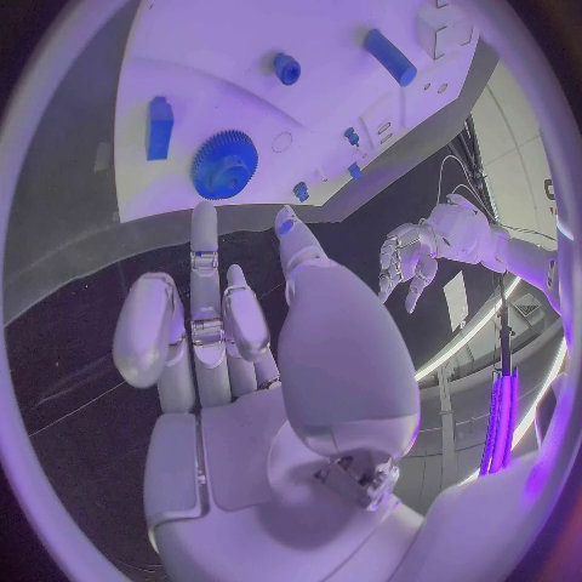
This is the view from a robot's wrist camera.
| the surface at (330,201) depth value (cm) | 40.1 |
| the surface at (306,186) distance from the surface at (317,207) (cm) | 16.5 |
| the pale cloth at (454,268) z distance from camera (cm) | pale cloth not found |
